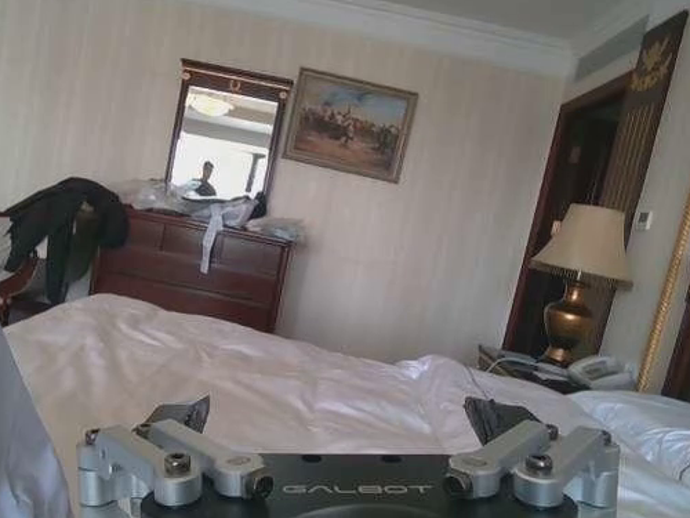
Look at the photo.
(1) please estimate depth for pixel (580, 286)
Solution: About 2.49 m.
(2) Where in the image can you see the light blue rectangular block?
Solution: This image doesn't seem to have a light blue rectangular block in it.
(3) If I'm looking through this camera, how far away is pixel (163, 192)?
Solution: Close to 3.31 m.
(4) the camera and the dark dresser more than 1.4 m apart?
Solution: yes
